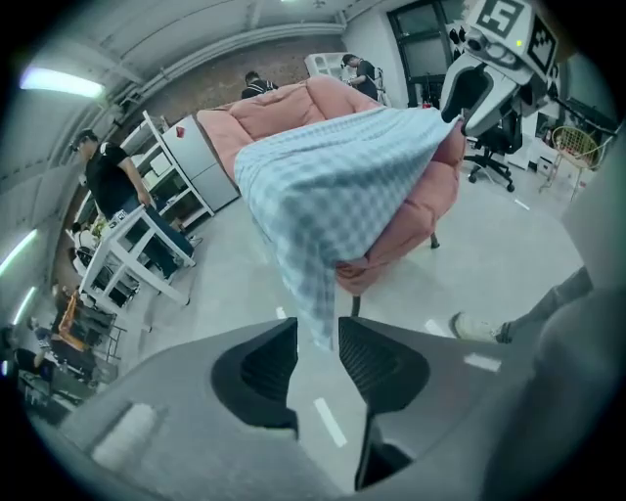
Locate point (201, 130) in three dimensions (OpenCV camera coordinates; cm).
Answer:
(-176.2, -173.6, 156.4)

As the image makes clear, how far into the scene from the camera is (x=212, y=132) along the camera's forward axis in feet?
1.10

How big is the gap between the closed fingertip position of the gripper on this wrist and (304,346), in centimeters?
58.8

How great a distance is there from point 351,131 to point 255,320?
0.91 m

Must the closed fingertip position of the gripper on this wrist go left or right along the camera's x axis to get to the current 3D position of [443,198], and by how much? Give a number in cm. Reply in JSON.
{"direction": "right", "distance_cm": 31.2}

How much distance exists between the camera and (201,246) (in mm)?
1576

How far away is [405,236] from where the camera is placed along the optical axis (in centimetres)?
25.2

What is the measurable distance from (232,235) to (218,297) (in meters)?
0.77

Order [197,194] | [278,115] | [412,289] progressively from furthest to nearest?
[197,194], [412,289], [278,115]

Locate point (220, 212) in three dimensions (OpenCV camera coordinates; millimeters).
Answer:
(-1591, -526, 2167)

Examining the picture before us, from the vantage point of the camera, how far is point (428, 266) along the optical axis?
1.994ft

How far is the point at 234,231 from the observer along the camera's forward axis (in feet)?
4.95

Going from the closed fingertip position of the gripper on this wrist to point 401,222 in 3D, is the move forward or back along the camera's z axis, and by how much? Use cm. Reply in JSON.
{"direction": "forward", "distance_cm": 14.8}

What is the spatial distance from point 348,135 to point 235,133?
34.7cm

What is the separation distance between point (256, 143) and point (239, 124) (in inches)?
11.08

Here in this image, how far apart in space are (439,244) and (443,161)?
0.51 metres

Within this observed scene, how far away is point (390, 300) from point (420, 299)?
0.416ft

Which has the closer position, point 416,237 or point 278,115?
point 416,237

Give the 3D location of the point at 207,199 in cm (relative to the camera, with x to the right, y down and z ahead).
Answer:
(-179.1, -74.8, 205.5)

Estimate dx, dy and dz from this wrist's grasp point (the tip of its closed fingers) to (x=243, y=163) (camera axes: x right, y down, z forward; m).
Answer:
(-0.151, -0.209, 0.138)

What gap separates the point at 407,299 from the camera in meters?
0.55

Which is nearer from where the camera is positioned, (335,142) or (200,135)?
(335,142)

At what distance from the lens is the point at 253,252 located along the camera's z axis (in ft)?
3.67

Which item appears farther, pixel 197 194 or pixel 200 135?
pixel 197 194

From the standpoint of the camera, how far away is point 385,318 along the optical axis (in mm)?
535

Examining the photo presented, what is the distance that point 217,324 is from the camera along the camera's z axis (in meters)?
0.75

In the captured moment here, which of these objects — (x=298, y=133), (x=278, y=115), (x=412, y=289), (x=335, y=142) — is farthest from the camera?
(x=412, y=289)
